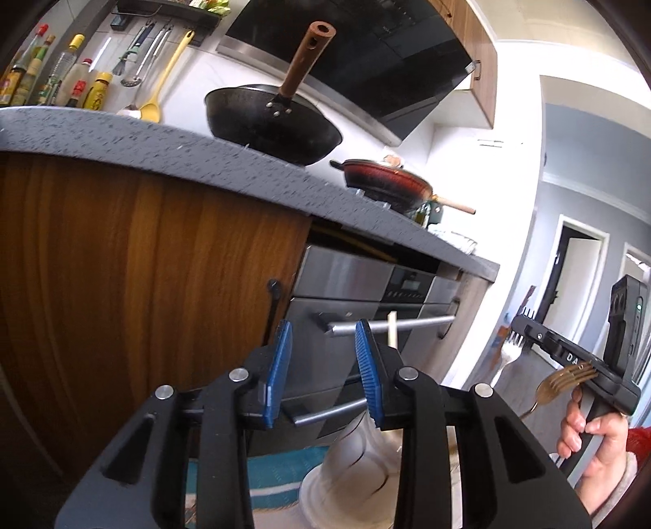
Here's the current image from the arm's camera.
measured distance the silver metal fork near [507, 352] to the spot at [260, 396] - 264mm
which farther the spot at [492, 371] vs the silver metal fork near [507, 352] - the spot at [492, 371]
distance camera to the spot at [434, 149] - 1261mm
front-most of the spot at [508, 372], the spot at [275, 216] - the spot at [275, 216]
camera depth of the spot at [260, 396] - 73mm
